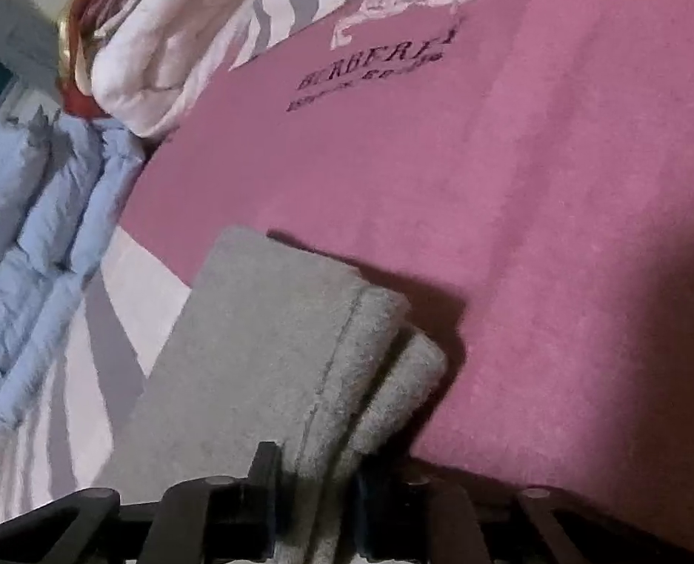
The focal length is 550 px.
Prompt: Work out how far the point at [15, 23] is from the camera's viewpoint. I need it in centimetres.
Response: 133.4

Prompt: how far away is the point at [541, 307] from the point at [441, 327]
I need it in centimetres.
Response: 2.8

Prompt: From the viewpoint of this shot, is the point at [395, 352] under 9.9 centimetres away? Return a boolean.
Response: false

